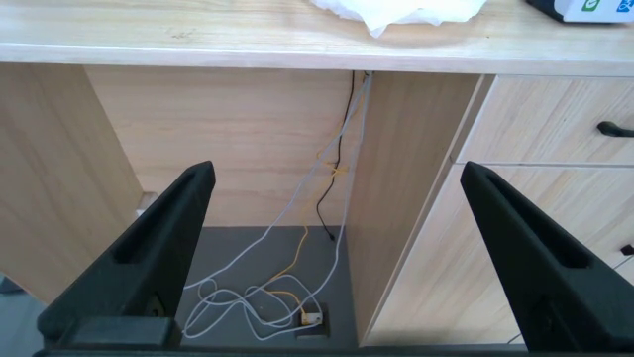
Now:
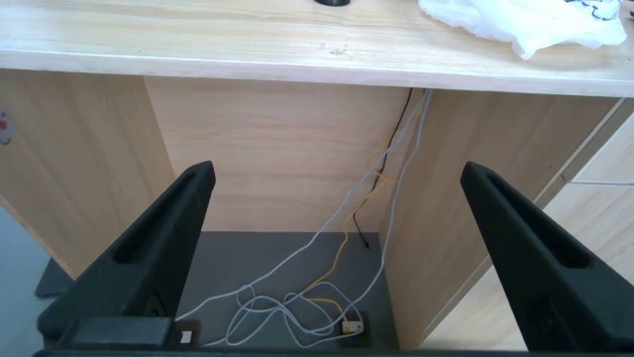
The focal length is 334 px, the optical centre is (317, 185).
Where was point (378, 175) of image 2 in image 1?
[335, 167]
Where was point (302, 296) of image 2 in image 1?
[263, 288]
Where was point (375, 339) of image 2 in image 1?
[334, 330]
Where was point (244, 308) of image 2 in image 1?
[204, 302]
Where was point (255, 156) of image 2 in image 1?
[209, 150]
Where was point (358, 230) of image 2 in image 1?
[322, 223]
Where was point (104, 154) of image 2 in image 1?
[36, 147]
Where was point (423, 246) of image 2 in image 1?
[370, 236]
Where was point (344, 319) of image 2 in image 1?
[302, 311]
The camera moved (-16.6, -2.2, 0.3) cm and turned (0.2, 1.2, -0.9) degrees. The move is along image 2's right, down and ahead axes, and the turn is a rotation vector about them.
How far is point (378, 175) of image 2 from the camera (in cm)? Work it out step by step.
In image 1: (335, 167)
Lens distortion: small
With the camera's turn undone = (335, 167) rotated by (-0.2, -1.2, 0.9) degrees = (328, 168)
Parallax in x = 328 − 378 = -50 px
Pixels from centre = 328 − 317 = 11 px
Depth = (focal length × move right − pixels from centre × move ahead) ÷ parallax = (334 × (-16.6) − 11 × 0.3) ÷ (-50) = (-5544.4 − 3.3) ÷ (-50) = -5547.7 ÷ (-50) = 111.0 cm
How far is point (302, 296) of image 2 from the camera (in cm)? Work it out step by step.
In image 1: (263, 288)
Lens distortion: small
With the camera's turn undone = (263, 288) rotated by (-0.2, -1.2, 0.9) degrees = (254, 289)
Parallax in x = 254 − 302 = -48 px
Pixels from centre = 254 − 317 = -63 px
Depth = (focal length × move right − pixels from centre × move ahead) ÷ parallax = (334 × (-16.6) − (-63) × 0.3) ÷ (-48) = (-5544.4 − (-18.9)) ÷ (-48) = -5525.5 ÷ (-48) = 115.1 cm
